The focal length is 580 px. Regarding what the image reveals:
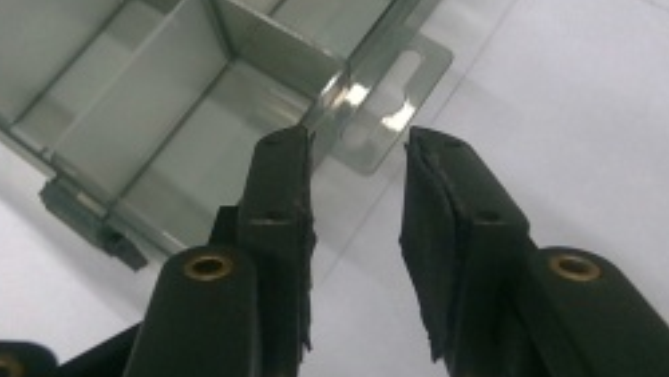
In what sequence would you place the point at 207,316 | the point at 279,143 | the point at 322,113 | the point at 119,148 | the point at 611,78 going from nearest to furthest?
the point at 207,316 < the point at 279,143 < the point at 322,113 < the point at 119,148 < the point at 611,78

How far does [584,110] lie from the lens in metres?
0.184

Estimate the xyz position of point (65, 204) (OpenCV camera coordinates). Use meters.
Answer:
(-0.069, 0.004, 0.146)

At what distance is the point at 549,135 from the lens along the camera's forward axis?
18.2cm

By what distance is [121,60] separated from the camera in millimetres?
196

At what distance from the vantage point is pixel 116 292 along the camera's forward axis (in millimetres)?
173

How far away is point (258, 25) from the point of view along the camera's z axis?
6.15 inches

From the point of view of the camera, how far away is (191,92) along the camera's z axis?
0.182m

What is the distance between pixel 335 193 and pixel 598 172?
0.079 metres

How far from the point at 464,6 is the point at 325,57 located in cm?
7.2

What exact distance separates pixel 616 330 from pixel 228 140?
14.1 centimetres

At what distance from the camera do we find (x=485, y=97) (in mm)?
187

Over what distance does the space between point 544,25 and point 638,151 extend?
50mm

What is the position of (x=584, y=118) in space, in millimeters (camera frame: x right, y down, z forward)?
(78, -22, 183)

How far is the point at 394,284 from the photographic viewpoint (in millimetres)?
170

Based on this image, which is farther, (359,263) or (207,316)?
(359,263)

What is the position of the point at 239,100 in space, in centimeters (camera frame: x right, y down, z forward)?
(-3.1, -2.9, 18.8)

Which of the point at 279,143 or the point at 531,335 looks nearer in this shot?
the point at 531,335

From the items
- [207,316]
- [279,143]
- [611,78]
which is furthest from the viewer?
[611,78]

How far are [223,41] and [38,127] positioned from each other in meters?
0.070

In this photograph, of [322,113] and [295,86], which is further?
[295,86]

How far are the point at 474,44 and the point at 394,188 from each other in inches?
2.25

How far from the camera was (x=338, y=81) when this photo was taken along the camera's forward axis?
145 mm
